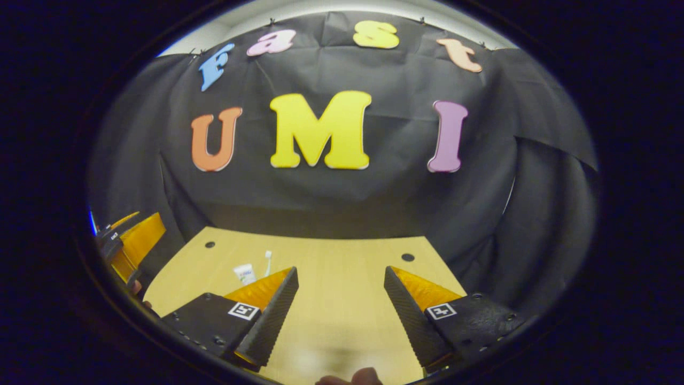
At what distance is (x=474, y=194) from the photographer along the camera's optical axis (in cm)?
58.4

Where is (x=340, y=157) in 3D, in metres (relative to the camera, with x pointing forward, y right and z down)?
(0.566, -0.010, -0.152)

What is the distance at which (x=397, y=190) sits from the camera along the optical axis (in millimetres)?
599

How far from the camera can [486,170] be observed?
0.54m

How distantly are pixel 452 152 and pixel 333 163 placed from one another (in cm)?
43.9

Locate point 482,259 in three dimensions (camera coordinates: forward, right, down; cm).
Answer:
(70.7, 83.3, 42.3)

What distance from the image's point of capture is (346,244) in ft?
2.31

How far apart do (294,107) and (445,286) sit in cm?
88.1

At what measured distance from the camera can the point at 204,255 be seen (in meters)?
0.50

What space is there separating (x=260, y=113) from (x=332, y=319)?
799 mm

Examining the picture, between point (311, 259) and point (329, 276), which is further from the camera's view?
point (311, 259)

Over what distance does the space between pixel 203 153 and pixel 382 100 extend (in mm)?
756

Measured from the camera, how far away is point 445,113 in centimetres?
46.9

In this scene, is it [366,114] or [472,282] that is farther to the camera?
[472,282]

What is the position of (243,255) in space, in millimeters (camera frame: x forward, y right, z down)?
(559, -392, 262)

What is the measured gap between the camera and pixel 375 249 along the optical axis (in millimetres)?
670

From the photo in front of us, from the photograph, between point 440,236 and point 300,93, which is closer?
point 300,93

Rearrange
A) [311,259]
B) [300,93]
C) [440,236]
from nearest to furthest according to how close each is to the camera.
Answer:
[300,93] < [311,259] < [440,236]

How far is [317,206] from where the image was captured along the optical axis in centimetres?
64.4

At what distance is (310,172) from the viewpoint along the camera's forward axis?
59.5cm

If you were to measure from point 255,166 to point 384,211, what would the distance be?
53.7cm

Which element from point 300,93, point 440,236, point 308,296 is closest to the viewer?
point 308,296

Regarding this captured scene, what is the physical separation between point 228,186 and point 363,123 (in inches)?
23.47
